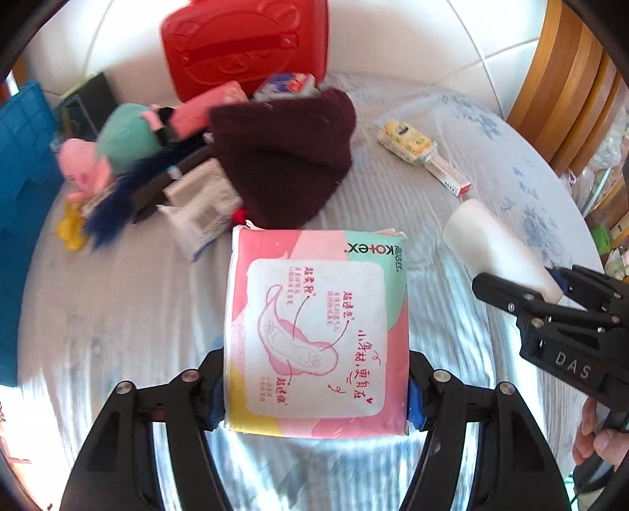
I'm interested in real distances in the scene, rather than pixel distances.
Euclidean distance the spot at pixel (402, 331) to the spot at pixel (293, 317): 0.04 m.
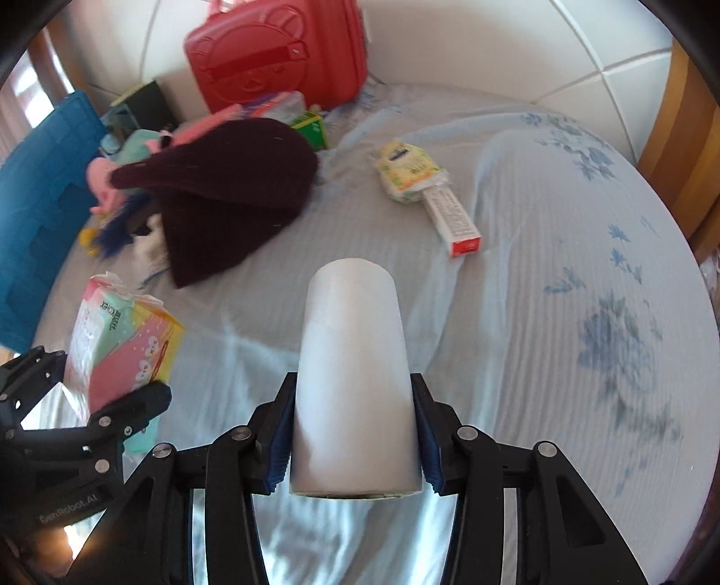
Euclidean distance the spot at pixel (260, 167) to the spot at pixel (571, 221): 0.28 m.
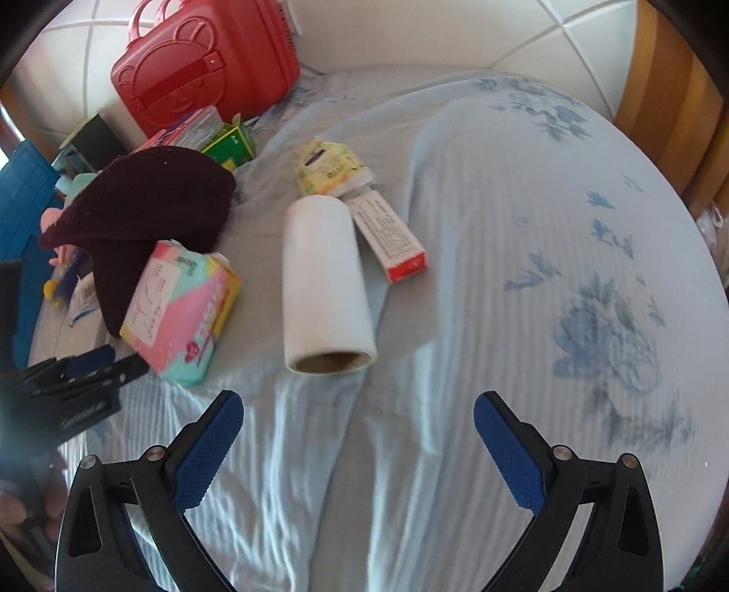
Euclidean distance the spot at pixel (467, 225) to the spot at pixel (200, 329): 0.19 m.
